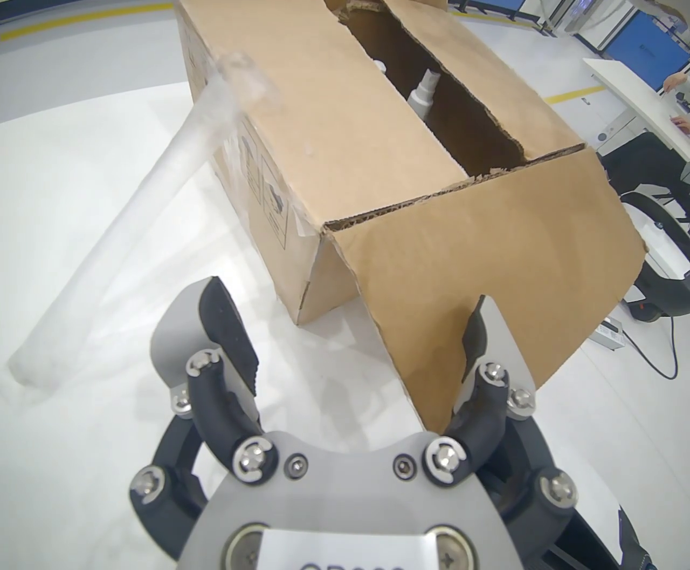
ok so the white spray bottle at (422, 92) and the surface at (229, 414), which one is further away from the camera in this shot white spray bottle at (422, 92)
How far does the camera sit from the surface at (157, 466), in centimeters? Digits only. 6.6
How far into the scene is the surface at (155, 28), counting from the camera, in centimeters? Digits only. 128.9
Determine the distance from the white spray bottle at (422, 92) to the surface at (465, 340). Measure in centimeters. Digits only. 25.6
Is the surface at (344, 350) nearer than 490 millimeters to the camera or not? yes
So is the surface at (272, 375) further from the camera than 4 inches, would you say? yes
